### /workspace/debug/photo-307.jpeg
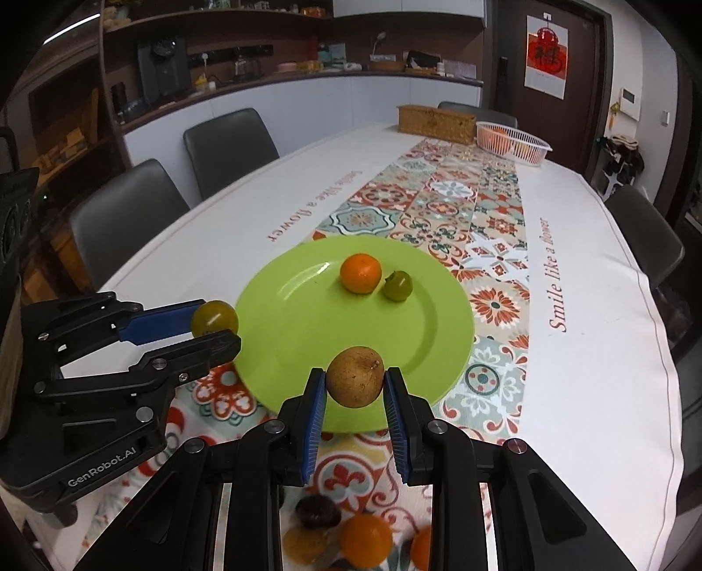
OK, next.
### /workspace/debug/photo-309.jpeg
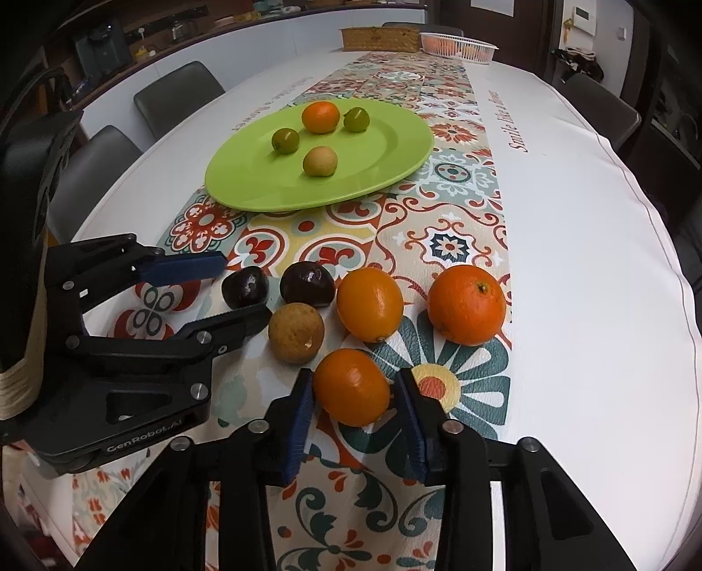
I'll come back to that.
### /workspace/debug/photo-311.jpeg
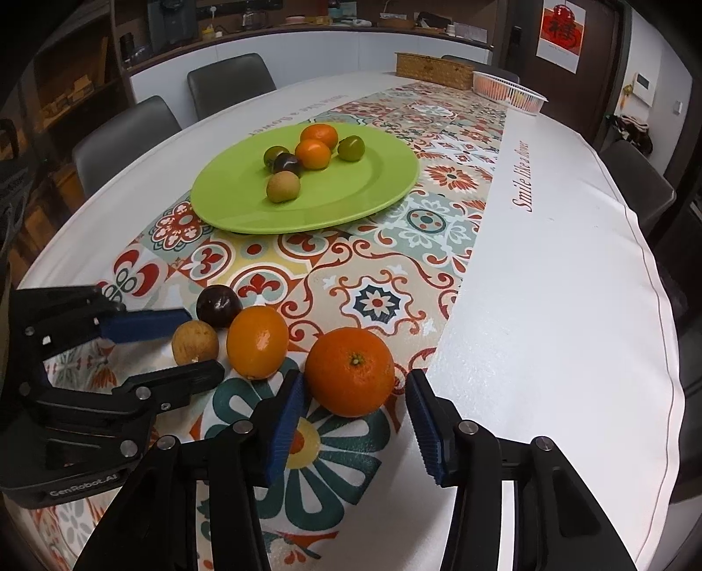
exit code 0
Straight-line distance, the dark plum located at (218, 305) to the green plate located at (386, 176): 17.2 centimeters.
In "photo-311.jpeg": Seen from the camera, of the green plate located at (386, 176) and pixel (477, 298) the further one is the green plate located at (386, 176).
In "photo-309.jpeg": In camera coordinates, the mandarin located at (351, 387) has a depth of 10.5 centimeters.
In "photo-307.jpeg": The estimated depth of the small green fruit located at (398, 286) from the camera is 24.8 centimeters.
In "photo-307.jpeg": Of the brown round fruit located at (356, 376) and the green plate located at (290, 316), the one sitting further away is the green plate.
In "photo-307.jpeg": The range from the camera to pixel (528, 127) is 144.8 centimeters.
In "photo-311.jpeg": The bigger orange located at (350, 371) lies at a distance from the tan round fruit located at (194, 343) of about 8.1 centimeters.
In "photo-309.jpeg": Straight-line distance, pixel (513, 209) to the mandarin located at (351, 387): 18.5 centimeters.
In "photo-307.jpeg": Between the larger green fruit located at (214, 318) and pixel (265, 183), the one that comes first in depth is the larger green fruit located at (214, 318).
